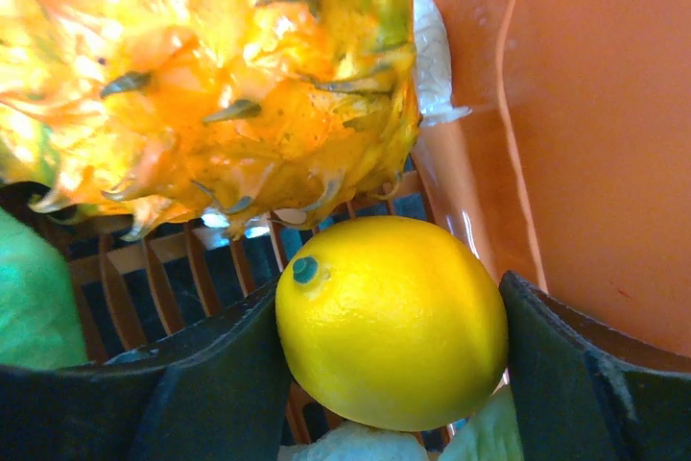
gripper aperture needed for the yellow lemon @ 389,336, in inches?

around 2.3 inches

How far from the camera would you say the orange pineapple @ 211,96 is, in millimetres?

around 74 millimetres

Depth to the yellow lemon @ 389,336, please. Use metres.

around 0.100 metres

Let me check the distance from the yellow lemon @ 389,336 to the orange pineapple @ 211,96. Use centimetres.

around 6.4 centimetres

